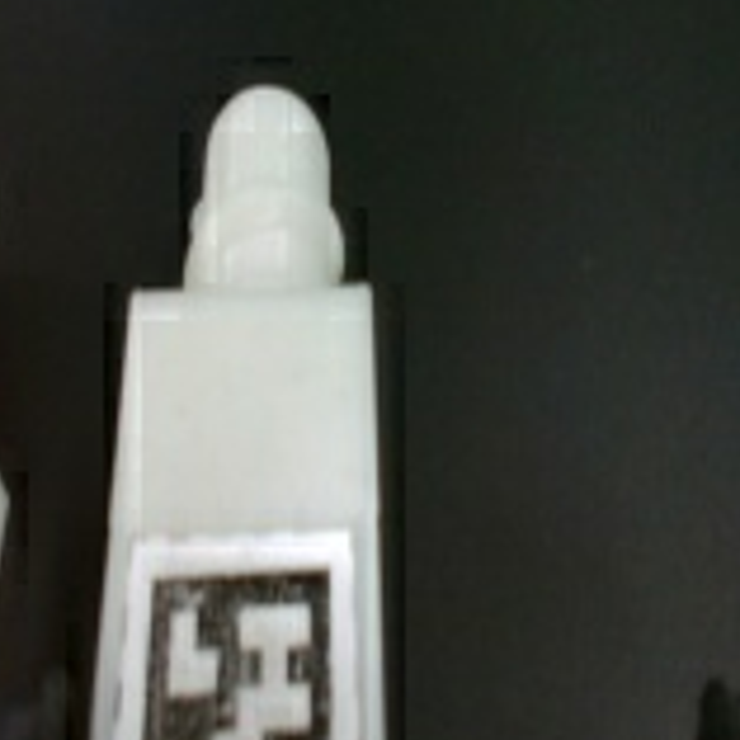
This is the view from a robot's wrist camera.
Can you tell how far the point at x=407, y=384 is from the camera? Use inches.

4.9 inches

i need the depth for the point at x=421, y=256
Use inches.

5.2 inches

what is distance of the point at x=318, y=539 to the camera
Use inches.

3.2 inches

